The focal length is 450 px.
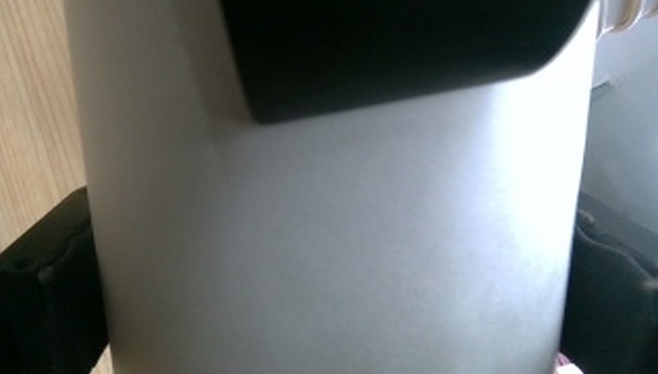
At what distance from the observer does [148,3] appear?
0.138 feet

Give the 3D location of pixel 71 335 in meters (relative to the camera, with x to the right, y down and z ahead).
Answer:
(-0.038, 0.022, 0.064)

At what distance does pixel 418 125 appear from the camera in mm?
48

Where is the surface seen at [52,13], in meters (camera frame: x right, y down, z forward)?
(-0.121, -0.076, 0.184)

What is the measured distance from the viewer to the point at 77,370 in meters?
0.067

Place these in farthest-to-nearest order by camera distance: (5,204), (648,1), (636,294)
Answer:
(648,1) → (5,204) → (636,294)

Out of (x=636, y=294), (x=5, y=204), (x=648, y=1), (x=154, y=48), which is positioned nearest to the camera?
(x=154, y=48)

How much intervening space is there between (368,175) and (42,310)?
0.048 metres

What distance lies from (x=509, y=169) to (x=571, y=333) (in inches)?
1.70

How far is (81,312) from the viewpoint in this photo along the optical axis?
67mm

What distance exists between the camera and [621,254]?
0.221ft

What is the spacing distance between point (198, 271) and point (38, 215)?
0.118 meters

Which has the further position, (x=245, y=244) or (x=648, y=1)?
(x=648, y=1)

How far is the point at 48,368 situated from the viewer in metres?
0.061

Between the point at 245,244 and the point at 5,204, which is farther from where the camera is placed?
the point at 5,204

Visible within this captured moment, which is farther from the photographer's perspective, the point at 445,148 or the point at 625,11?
the point at 625,11

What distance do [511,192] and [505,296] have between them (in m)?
0.014

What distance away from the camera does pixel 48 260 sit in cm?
6.0

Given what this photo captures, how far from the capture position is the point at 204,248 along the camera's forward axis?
0.166 ft

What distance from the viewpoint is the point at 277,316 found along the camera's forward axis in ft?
0.175

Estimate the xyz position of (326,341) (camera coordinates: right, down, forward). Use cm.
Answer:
(0.0, 1.9, 5.5)

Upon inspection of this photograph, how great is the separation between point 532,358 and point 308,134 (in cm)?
4.5

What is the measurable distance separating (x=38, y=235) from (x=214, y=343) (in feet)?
0.114
